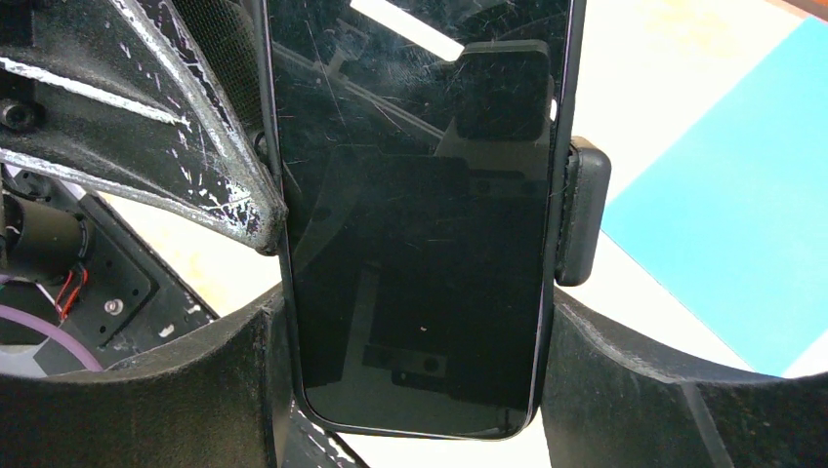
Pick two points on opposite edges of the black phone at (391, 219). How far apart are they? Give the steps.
Real size ≈ 6.9 cm
Edges: (287, 219), (558, 219)
Apparent size = 558 - 287 = 271 px
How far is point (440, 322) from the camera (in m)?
0.116
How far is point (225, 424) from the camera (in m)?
0.091
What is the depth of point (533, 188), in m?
0.103
